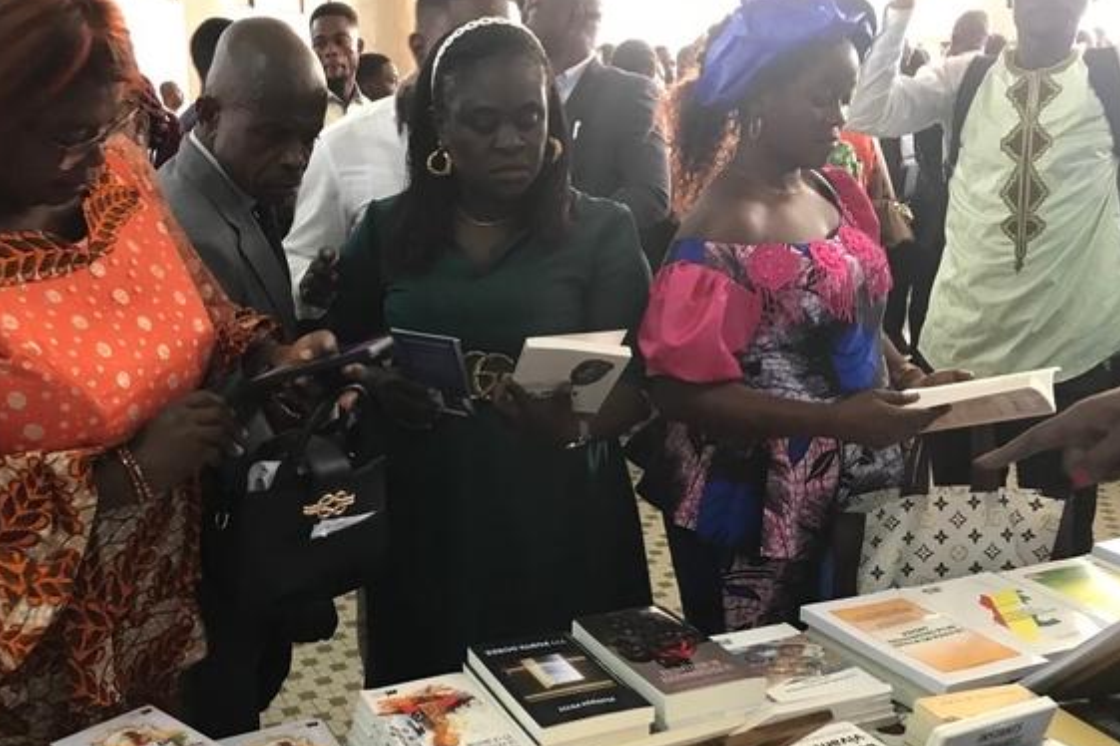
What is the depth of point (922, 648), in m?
1.490
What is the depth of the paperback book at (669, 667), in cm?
132.0
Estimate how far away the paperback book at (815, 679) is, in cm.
142.2
